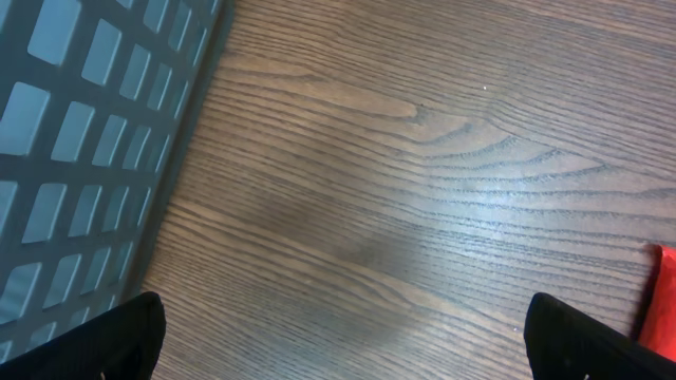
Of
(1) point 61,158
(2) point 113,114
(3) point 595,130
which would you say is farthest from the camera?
(3) point 595,130

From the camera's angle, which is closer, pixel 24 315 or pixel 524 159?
pixel 24 315

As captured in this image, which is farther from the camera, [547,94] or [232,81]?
[232,81]

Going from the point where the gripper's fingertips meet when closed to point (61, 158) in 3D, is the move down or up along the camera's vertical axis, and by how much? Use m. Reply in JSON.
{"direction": "up", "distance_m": 0.047}

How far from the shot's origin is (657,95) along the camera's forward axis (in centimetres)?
23.3

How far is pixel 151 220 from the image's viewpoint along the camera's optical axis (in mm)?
239

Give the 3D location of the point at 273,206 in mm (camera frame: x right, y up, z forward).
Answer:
(-50, -11, 258)

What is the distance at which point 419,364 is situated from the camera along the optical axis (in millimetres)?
241

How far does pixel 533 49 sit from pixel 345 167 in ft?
0.523

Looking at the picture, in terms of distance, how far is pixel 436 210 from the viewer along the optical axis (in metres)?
0.245

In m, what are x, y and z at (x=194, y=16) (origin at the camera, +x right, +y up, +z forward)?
(-0.087, 0.105, 0.204)

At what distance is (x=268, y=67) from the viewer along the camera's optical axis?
0.867 feet

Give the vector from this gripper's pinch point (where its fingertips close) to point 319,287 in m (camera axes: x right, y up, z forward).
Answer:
(-0.014, -0.037, 0.156)

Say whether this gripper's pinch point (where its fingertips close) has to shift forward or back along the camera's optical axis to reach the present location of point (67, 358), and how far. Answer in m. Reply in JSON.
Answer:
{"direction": "back", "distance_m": 0.034}

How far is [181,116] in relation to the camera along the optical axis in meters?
0.225

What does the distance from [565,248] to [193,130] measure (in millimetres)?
286

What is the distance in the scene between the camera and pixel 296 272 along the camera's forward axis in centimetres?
25.3

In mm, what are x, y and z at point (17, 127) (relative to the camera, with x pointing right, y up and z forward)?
(-114, 23, 120)

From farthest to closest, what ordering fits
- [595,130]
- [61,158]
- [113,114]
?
[595,130] → [113,114] → [61,158]

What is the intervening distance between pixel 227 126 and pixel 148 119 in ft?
0.253

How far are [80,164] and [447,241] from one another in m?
0.218

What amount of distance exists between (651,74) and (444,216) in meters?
0.172

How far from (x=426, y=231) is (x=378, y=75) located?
0.120 meters

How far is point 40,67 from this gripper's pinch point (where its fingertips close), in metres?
0.134

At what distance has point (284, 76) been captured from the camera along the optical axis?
0.263 metres

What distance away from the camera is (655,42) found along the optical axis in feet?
0.772
